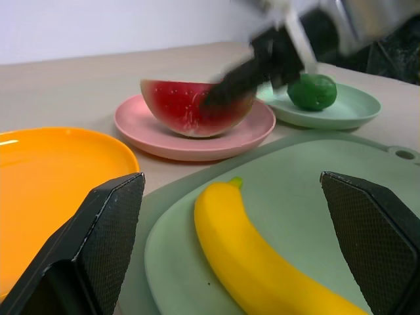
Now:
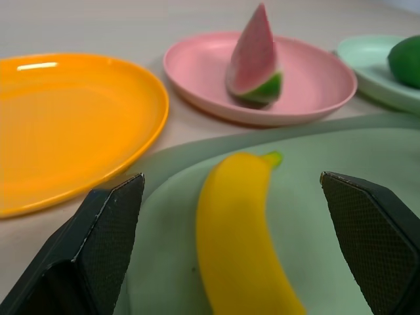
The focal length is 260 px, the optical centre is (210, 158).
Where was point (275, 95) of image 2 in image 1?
[221, 134]
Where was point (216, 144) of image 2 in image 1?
[186, 182]
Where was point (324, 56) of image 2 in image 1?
hidden
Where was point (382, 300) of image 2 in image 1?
on the gripper
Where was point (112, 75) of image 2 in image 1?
[72, 145]
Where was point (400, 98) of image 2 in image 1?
[306, 119]
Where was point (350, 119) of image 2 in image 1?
[278, 140]
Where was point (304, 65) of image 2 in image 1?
hidden
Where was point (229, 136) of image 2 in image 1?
[194, 173]
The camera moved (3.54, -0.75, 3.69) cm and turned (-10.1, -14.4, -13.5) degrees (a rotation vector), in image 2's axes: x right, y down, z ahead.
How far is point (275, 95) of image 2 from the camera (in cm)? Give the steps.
Same point in image 1: (221, 134)
Lens distortion: small
With the camera's turn undone = (221, 134) rotated by (10.1, 14.4, 13.5) degrees = (301, 96)
Parallax in x = 301 - 275 = 26 px
Pixels from centre = 301 - 210 = 91 px
Depth = (focal length * move right - pixels from centre * move ahead) / parallax = (260 * 3.54 - 91 * 3.69) / 26 = (920.4 - 335.79) / 26 = 584.61 / 26 = 22.5 cm
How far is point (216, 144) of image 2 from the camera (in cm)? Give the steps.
Same point in image 1: (186, 182)
Lens distortion: small
With the camera's turn undone = (186, 182) rotated by (10.1, 14.4, 13.5) degrees = (252, 138)
Parallax in x = 252 - 216 = 36 px
Pixels from centre = 252 - 210 = 42 px
Depth = (focal length * move right - pixels from centre * move ahead) / parallax = (260 * 3.54 - 42 * 3.69) / 36 = (920.4 - 154.98) / 36 = 765.42 / 36 = 21.3 cm
